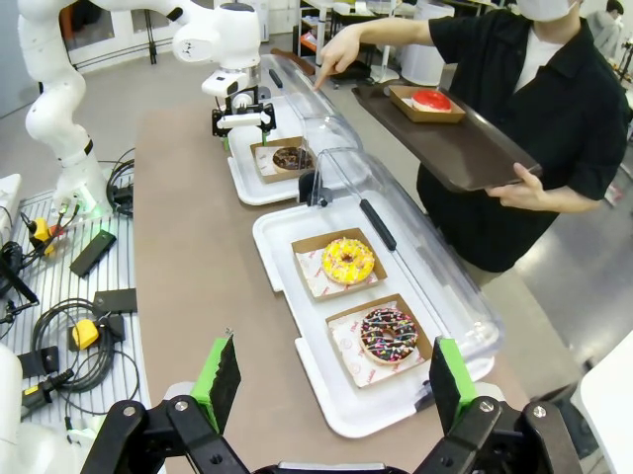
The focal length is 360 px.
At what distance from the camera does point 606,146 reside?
0.453 m

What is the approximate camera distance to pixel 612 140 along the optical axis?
1.448ft

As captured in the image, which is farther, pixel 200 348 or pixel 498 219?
pixel 498 219

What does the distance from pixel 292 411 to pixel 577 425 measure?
43.30 inches

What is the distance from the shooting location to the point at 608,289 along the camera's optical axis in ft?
5.938

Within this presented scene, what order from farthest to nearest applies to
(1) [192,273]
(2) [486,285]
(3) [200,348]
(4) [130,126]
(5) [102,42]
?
(5) [102,42] → (4) [130,126] → (2) [486,285] → (1) [192,273] → (3) [200,348]

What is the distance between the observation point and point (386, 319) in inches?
22.06

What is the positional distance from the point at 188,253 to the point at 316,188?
28.6 cm

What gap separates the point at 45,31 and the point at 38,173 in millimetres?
2434

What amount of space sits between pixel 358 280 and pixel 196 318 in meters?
0.292

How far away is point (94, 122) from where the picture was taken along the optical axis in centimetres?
264.5

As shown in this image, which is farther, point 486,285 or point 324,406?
point 486,285

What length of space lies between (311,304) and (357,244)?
14.7cm

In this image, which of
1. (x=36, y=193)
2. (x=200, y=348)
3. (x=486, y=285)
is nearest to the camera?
(x=200, y=348)

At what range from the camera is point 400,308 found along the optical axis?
58.7 cm

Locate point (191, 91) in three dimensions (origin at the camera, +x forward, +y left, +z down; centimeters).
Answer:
(295.5, 116.0, -140.6)

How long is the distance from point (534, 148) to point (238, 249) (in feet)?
1.951

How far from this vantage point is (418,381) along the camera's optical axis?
50.9 centimetres

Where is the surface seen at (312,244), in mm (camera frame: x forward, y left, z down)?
(680, 10, 1)

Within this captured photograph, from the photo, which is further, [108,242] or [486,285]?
[486,285]

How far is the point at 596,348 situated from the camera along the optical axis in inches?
60.90

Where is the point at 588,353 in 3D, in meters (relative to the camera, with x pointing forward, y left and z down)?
(1.531, -1.524, 0.614)

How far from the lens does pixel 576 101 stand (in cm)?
45.9
